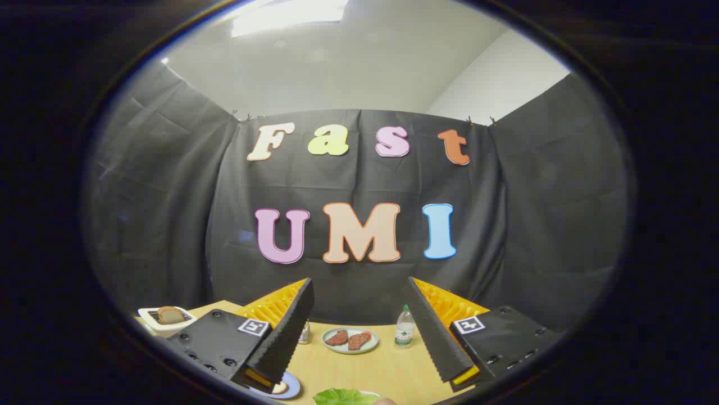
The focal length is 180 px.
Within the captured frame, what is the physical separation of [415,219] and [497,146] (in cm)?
81.5

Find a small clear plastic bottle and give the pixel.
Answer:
(404,327)

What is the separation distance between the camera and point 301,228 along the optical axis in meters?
0.800

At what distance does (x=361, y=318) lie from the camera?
721mm

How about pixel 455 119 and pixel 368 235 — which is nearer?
pixel 368 235

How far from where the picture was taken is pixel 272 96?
165.7 centimetres

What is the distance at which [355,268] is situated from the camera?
0.769 metres

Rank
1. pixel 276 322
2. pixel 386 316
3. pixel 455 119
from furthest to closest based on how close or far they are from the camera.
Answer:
pixel 455 119
pixel 386 316
pixel 276 322

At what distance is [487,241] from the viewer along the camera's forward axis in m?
0.770

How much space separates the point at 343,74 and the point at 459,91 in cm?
130.6

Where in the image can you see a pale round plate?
(332,347)

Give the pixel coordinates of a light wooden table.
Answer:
(387, 368)

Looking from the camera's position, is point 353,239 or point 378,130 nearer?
point 353,239

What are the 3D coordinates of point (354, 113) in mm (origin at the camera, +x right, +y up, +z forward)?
(-62, 638, 936)

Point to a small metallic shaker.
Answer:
(304, 333)

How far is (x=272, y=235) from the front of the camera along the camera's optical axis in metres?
0.790

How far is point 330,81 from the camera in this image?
5.298 feet

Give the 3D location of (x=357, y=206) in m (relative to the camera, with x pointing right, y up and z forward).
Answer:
(-0.032, 0.016, 0.821)

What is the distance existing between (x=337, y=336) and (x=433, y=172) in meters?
0.944

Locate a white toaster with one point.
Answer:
[148,319]

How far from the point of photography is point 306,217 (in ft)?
2.652

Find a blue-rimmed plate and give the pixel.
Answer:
(291, 387)

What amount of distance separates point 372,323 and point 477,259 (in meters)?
0.614
